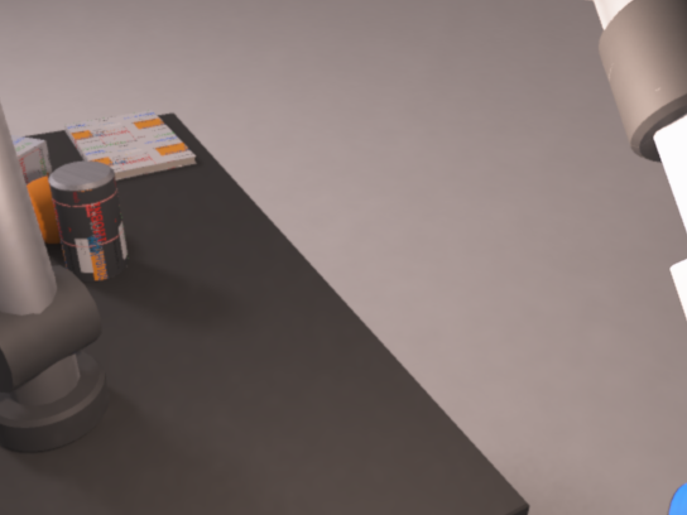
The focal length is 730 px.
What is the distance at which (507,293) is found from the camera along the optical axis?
77.61 inches

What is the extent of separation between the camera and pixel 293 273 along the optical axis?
2.790ft

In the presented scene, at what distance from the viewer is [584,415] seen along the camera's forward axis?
5.215 ft

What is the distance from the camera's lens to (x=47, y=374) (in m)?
0.608

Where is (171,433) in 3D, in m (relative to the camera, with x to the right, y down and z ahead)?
(-0.148, 0.151, 0.643)

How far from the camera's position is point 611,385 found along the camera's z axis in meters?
1.671

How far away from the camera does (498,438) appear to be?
1.533 metres

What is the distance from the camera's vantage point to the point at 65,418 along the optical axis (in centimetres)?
61.4

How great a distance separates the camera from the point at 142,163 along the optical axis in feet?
3.470
